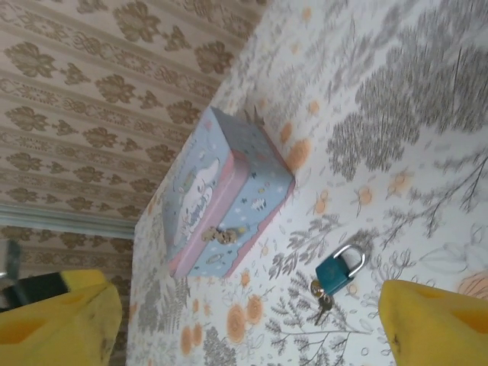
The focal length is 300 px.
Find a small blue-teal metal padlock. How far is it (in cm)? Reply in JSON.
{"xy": [334, 274], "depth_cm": 22.9}
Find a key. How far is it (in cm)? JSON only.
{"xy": [324, 300], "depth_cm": 24.3}
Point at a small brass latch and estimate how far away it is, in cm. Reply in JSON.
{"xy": [226, 236], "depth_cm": 31.8}
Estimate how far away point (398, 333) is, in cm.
8.6
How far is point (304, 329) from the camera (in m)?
0.256
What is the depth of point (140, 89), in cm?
56.9
